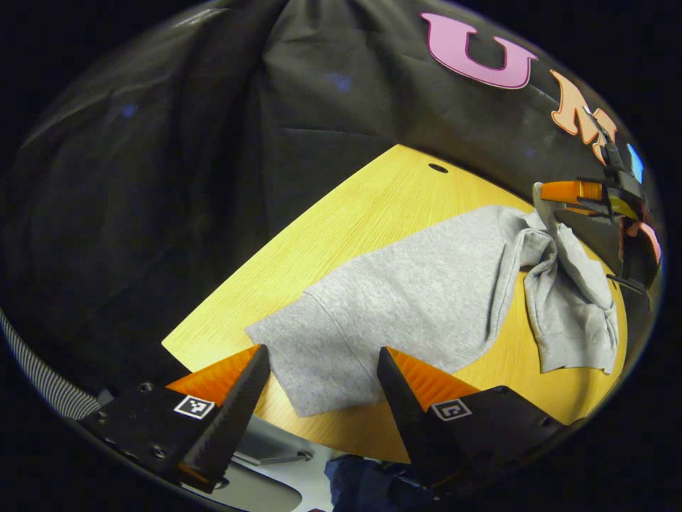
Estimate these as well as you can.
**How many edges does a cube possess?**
A cube possesses twelve edges.

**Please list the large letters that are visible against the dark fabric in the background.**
U and M

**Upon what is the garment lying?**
On a wooden table

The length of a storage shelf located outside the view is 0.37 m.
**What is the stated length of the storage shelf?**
The stated length of the storage shelf is 0.37 m.

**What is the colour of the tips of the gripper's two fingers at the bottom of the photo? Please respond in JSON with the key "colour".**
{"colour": "orange"}

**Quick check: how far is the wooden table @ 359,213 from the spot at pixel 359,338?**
approx 7.4 in

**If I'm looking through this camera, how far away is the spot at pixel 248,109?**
The depth is 16.9 in.

